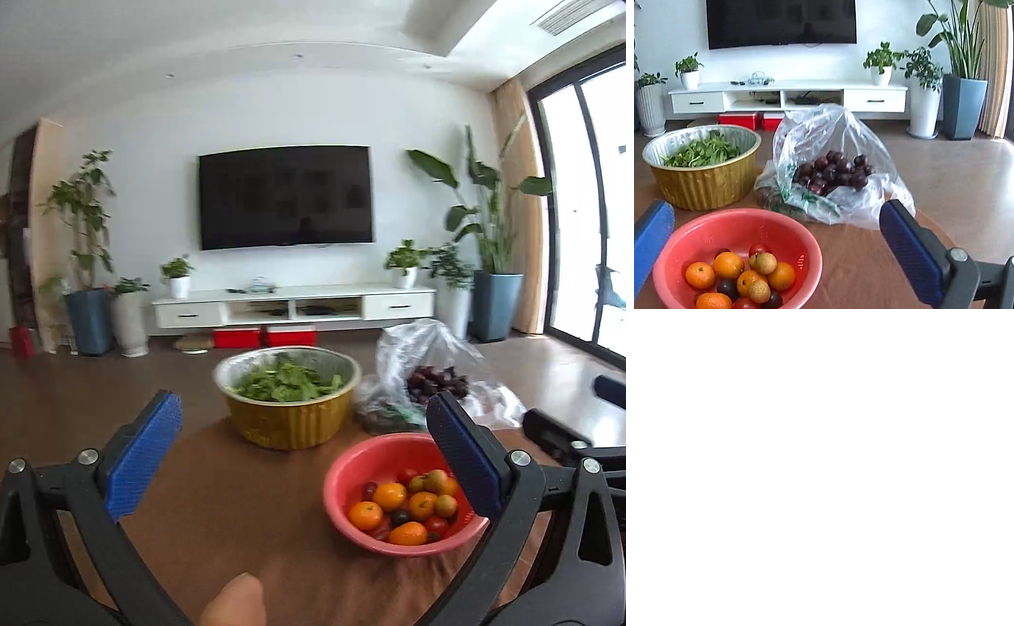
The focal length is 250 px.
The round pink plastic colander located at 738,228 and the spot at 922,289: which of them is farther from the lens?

The round pink plastic colander located at 738,228

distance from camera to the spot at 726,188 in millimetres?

~410 mm

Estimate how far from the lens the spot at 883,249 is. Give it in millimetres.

~357 mm

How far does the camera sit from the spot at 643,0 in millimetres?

~1696 mm

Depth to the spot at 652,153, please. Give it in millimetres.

~426 mm

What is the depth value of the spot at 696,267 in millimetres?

~257 mm

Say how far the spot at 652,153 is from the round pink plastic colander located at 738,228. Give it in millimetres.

~271 mm

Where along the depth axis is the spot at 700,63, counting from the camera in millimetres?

~1929 mm

